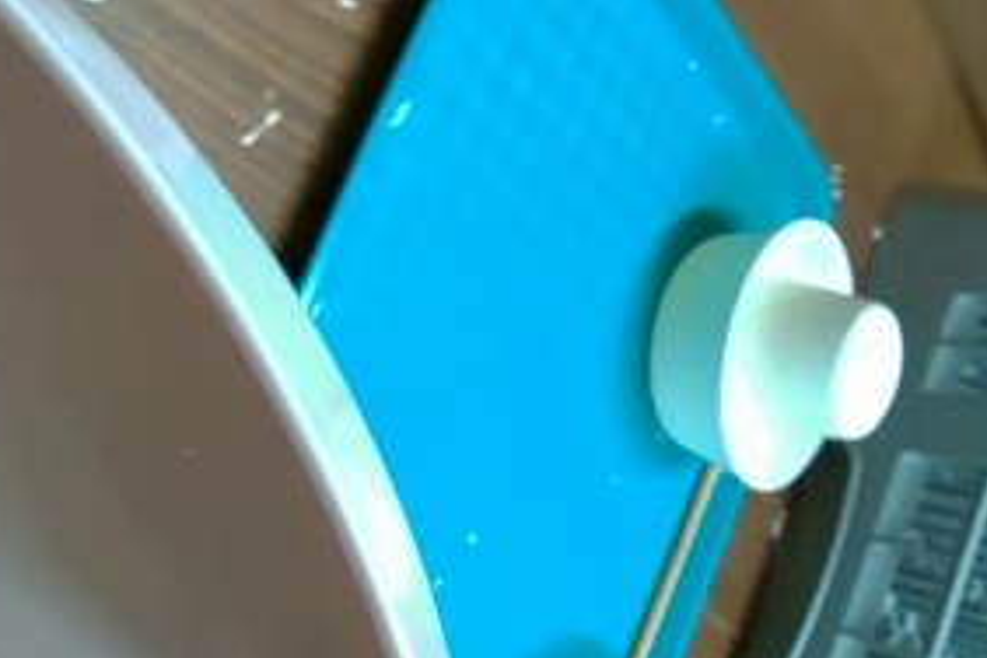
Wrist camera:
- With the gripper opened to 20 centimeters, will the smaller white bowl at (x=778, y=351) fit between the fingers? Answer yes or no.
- yes
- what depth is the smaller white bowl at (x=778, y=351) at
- Along the camera's viewing axis, the smaller white bowl at (x=778, y=351) is 472 millimeters out.
